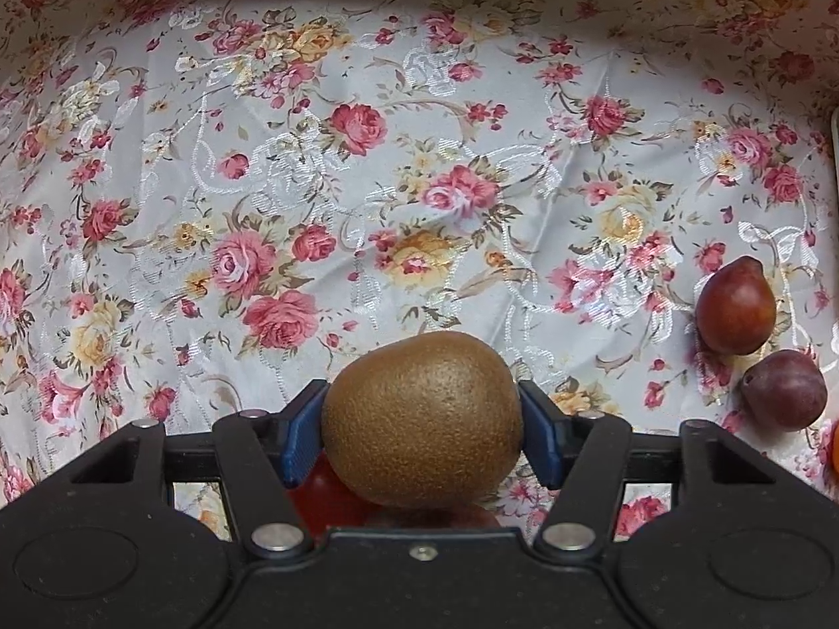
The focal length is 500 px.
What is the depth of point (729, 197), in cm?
19.8
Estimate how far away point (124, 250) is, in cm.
19.3
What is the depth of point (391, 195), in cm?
19.9
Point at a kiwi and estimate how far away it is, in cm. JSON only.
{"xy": [421, 420], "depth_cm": 11.7}
